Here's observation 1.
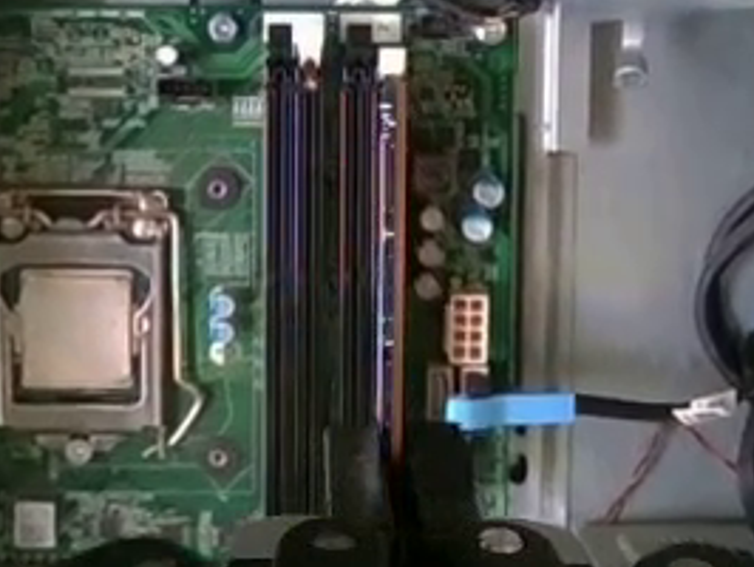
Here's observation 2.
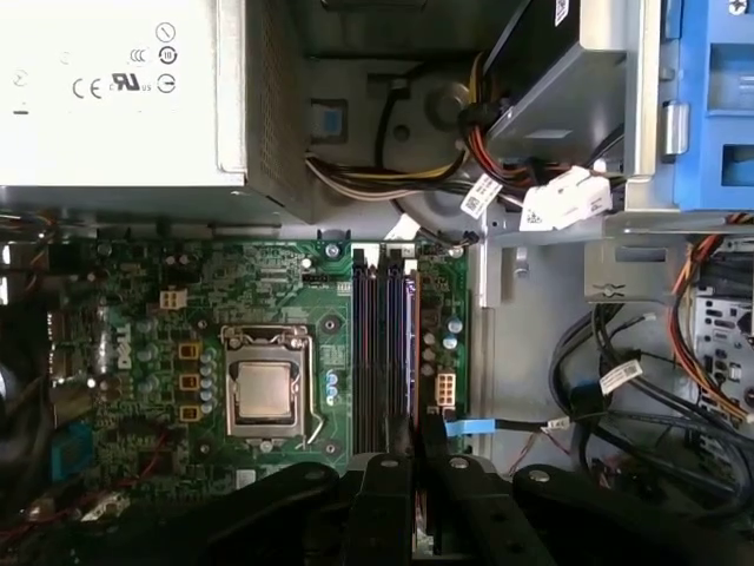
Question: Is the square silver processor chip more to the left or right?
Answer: Left.

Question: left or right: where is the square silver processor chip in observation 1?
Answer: Left.

